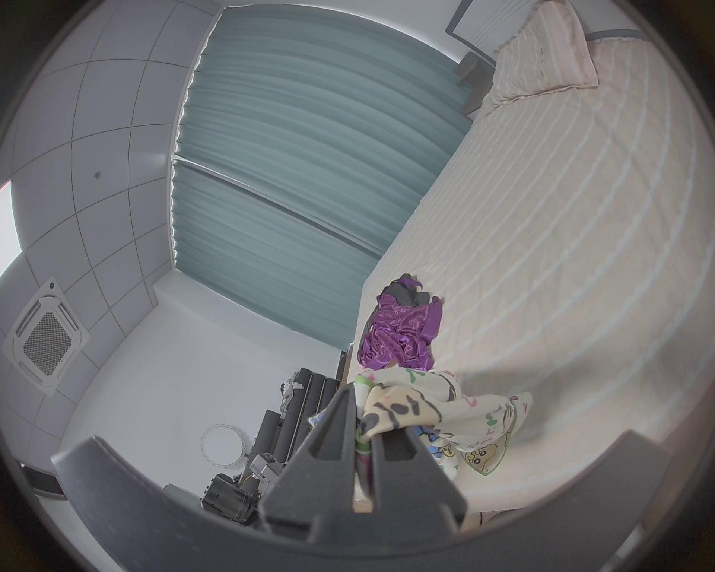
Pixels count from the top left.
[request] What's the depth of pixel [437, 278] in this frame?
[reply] around 64.7 centimetres
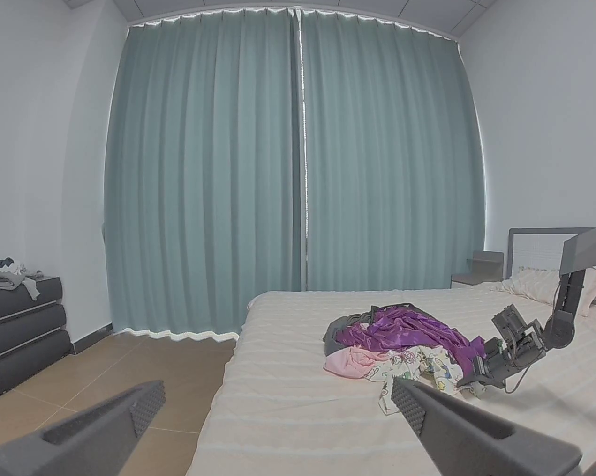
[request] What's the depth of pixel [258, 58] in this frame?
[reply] around 175.8 centimetres
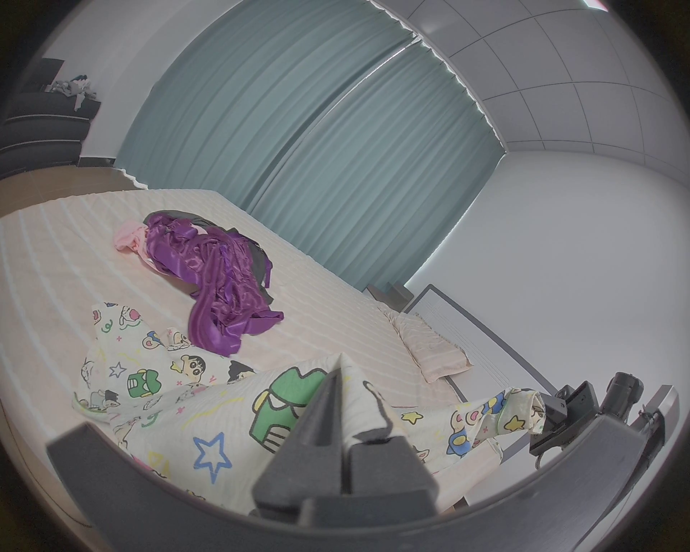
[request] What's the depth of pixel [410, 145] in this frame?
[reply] around 144.1 centimetres
